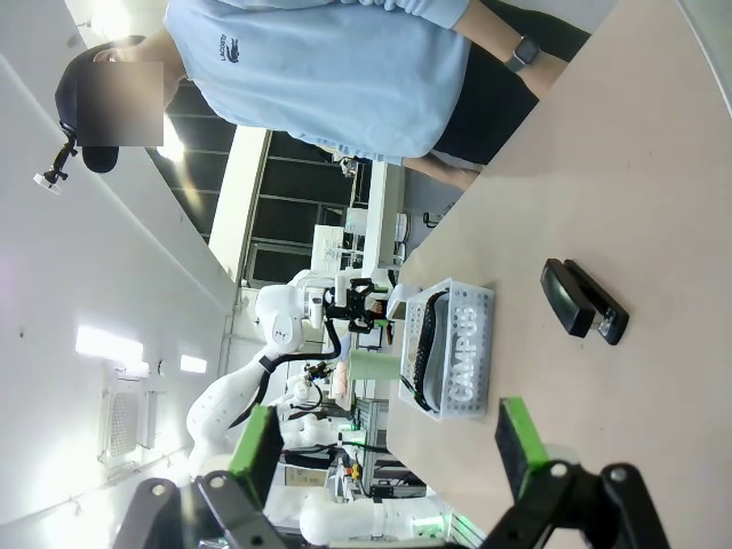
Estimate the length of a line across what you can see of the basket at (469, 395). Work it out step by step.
Actual size: about 20.5 cm
Opposite edges: (441, 419), (451, 279)
Size in the image = sqrt((451 - 441)^2 + (419 - 279)^2) = 140 px
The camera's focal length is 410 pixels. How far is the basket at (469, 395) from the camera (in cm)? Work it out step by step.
Distance = focal length * actual size / size in the image = 410 * 20.5 / 140 = 60.0 cm
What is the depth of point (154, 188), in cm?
308.8
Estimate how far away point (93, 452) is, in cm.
223.3
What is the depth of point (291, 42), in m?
0.58
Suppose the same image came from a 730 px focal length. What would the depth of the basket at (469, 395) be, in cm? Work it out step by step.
Distance = focal length * actual size / size in the image = 730 * 20.5 / 140 = 106.9 cm
